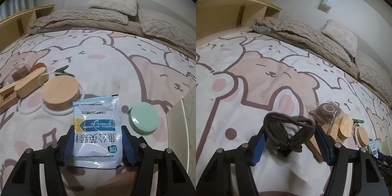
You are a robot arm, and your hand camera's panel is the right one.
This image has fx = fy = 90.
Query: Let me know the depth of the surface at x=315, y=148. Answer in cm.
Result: 14.6
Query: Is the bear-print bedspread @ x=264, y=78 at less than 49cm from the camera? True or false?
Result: True
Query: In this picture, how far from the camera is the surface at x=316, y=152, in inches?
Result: 5.7
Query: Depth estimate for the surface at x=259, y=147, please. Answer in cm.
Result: 7.6
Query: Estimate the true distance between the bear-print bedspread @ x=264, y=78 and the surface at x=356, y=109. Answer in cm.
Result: 35.1
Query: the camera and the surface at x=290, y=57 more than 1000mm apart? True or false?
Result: False
